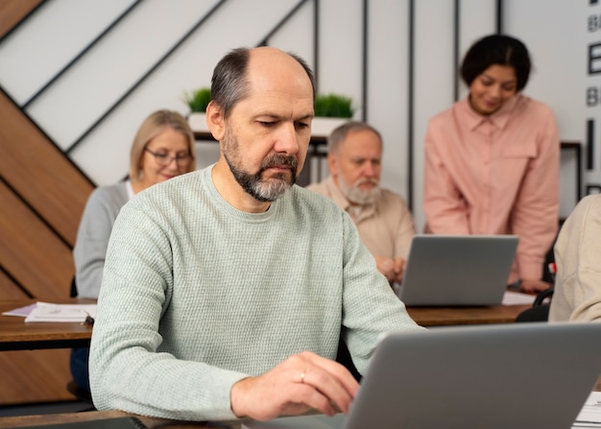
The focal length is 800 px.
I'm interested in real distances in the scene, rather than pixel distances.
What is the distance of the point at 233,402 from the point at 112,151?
310cm

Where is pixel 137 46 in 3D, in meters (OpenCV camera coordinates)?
(-0.82, -0.85, 4.03)

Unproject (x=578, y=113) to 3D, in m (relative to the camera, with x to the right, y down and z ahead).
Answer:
(1.46, -0.53, 4.18)

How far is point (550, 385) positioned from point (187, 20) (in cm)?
343

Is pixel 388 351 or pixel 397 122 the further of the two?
pixel 397 122

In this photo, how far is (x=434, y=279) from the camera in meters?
2.41

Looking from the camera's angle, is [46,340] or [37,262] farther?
[37,262]

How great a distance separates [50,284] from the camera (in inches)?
155

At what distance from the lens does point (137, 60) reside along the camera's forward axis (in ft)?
13.2

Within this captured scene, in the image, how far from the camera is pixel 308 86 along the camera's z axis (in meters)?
1.50

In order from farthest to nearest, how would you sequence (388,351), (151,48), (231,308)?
(151,48) → (231,308) → (388,351)

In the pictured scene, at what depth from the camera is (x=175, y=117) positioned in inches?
127

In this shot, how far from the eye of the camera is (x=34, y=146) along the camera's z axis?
12.8 ft

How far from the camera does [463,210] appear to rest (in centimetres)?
344

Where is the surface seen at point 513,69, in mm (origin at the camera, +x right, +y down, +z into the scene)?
(879, -599, 3297)

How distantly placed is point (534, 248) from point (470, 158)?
0.47m

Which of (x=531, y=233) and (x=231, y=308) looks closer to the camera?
(x=231, y=308)

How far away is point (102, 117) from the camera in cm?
397

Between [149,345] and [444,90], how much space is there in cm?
351

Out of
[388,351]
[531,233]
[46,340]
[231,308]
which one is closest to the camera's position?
[388,351]

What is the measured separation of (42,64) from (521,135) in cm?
229

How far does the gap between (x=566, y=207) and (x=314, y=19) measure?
169 centimetres

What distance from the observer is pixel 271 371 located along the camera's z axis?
105cm
